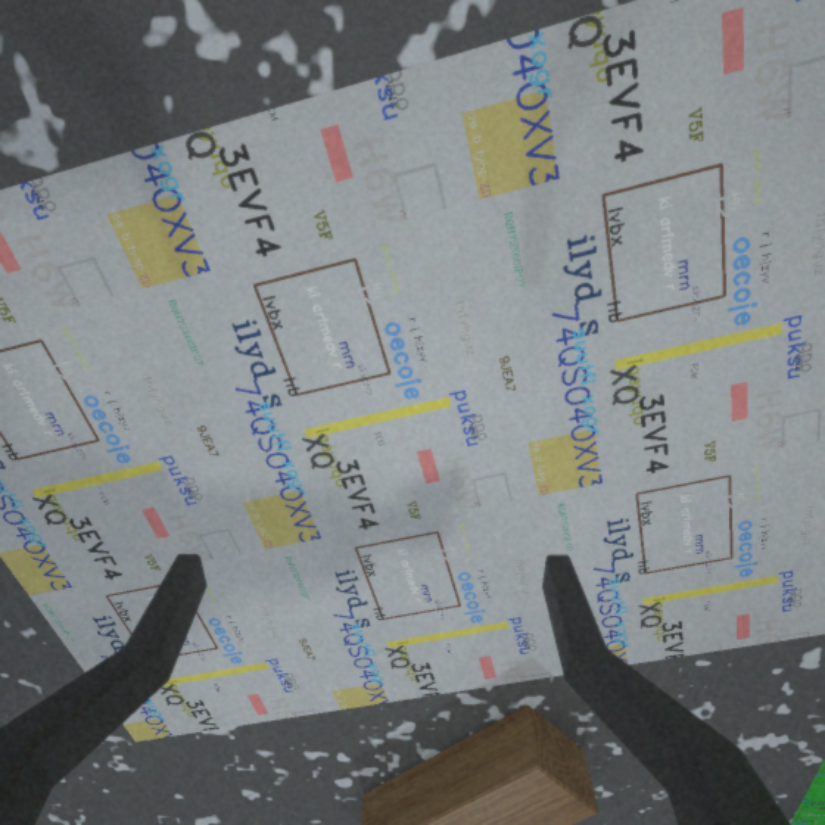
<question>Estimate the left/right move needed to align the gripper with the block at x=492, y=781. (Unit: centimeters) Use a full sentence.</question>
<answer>The left/right gap between the gripper fingers and the block at x=492, y=781 measures 3.9 cm right.</answer>
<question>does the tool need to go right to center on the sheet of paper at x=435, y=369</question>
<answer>Yep.</answer>
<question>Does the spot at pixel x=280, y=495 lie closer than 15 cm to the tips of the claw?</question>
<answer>Yep.</answer>
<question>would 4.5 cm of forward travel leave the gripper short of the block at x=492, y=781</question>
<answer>Nope.</answer>
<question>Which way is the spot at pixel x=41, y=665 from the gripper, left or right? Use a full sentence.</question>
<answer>Measured against the claw, the spot at pixel x=41, y=665 lies left.</answer>
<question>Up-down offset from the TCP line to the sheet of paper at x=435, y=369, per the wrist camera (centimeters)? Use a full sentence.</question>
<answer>According to the wrist camera, the sheet of paper at x=435, y=369 sits relative to the claw's center line at 3.0 cm up.</answer>
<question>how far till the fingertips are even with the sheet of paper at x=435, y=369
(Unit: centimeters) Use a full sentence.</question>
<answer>The gripper's remaining advance to be level with the sheet of paper at x=435, y=369 is 5.0 cm.</answer>
